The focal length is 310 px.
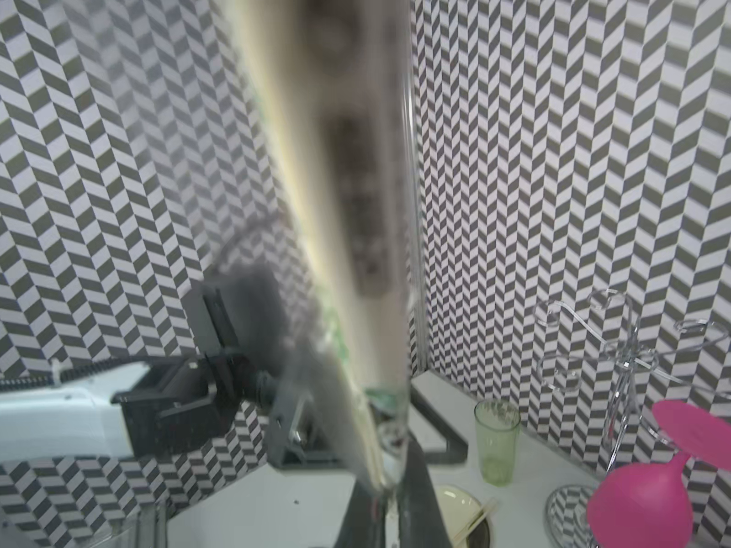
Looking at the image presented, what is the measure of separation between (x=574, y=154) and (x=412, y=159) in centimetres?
38.7

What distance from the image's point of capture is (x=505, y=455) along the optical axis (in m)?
0.546

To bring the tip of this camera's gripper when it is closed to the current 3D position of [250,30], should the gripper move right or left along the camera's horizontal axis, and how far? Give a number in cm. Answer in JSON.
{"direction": "left", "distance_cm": 2.0}

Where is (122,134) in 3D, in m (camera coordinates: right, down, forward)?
(-0.386, -0.206, 0.511)

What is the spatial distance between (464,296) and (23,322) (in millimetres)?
808

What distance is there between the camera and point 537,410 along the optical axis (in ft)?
2.071

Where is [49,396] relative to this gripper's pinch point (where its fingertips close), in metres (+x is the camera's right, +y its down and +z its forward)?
(-0.243, 0.032, 0.144)

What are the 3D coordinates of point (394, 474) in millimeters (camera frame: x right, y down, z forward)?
(7, 45, 71)

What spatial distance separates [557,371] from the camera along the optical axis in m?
0.574

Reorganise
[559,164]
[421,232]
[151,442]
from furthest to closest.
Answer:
[421,232] > [559,164] > [151,442]

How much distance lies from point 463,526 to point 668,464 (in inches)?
13.80

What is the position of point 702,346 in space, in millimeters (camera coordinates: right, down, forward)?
(444, 88, 381)

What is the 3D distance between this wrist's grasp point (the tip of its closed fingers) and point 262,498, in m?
0.680

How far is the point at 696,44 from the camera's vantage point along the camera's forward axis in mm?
341

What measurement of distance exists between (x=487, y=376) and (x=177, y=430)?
676 mm

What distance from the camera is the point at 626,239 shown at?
43.4 centimetres

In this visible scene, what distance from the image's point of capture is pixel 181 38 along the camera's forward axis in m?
0.527

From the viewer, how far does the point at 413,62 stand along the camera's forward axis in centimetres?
70.8

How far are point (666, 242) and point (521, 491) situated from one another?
0.474 meters

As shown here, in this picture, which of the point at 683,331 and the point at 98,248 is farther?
the point at 98,248

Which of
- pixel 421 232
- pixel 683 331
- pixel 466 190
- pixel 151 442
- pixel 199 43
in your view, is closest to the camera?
pixel 151 442

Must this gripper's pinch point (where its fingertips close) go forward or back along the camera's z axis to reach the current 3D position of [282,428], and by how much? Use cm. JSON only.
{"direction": "forward", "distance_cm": 8.1}

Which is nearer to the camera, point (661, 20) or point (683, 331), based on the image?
point (661, 20)

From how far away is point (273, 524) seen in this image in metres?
0.564

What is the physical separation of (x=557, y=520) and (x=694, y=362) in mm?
322

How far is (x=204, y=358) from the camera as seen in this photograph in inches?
10.11

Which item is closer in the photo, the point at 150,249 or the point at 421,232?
the point at 150,249
